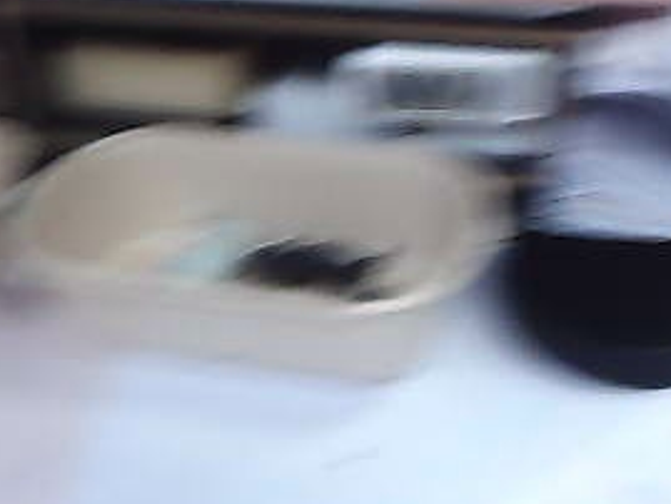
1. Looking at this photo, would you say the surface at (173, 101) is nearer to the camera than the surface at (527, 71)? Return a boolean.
False
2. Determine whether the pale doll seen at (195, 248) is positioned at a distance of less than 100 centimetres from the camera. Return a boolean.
True
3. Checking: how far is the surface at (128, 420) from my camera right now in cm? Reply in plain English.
That's 42.5 centimetres.
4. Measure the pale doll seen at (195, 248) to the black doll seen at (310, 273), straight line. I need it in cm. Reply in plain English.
About 6.3 centimetres apart.
